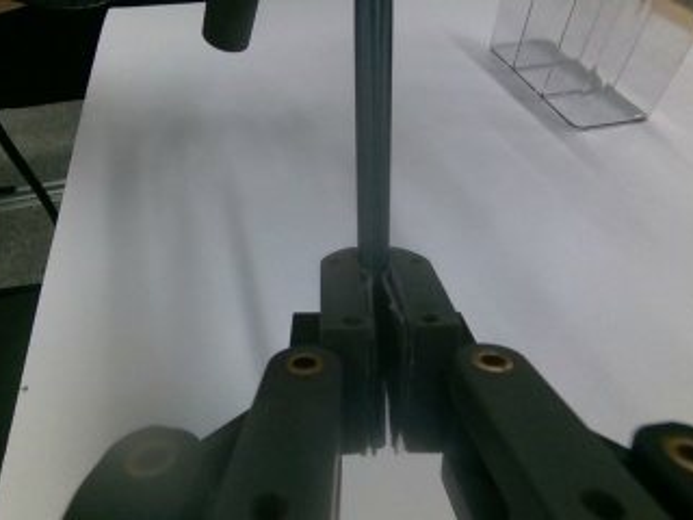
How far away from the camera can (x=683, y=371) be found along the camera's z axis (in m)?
0.194

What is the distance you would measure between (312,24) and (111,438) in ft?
1.232

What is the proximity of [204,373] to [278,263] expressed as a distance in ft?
0.214

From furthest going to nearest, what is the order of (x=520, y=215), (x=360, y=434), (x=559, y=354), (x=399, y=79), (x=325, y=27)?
(x=325, y=27), (x=399, y=79), (x=520, y=215), (x=559, y=354), (x=360, y=434)

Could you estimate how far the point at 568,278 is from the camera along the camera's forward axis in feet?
0.744

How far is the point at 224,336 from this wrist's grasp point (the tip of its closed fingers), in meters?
0.110

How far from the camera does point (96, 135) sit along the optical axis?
0.301 m

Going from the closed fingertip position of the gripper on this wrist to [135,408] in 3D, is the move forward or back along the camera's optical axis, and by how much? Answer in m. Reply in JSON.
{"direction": "forward", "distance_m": 0.067}

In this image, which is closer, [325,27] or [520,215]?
[520,215]

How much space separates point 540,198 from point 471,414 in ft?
0.749

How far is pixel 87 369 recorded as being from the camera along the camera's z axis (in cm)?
19.1

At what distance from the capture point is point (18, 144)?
4.693 ft

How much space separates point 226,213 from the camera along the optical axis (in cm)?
25.4

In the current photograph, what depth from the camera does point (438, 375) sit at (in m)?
0.075

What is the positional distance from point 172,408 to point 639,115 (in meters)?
0.330

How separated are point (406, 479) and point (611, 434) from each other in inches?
3.11

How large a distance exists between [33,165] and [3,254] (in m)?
0.369

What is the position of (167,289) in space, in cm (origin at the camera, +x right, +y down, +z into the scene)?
(-8.5, 1.4, 21.9)

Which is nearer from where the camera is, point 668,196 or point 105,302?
point 105,302

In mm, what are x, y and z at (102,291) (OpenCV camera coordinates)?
(-115, 15, 218)

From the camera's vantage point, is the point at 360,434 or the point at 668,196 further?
the point at 668,196

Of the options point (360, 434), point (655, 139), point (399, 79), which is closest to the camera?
point (360, 434)

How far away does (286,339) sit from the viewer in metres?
0.202

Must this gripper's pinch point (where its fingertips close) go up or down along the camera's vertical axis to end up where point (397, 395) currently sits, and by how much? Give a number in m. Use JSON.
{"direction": "down", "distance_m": 0.017}

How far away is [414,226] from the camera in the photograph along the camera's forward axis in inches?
9.82

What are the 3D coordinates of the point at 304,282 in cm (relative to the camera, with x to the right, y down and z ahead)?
(-2.0, 1.1, 22.3)

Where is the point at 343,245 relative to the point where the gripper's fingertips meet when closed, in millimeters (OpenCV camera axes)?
(-7, -13, 126)
